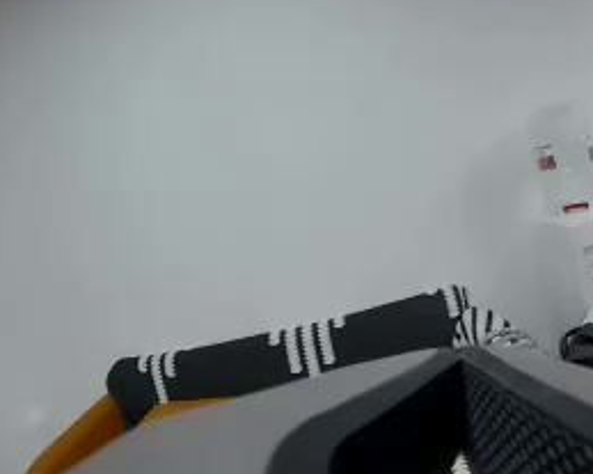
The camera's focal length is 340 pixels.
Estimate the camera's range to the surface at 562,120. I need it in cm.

96.1

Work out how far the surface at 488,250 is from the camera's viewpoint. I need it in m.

1.260

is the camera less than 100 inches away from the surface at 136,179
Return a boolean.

True

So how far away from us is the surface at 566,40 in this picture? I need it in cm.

108.2

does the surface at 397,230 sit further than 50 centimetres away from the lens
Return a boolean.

True

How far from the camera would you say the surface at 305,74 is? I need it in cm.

127.2

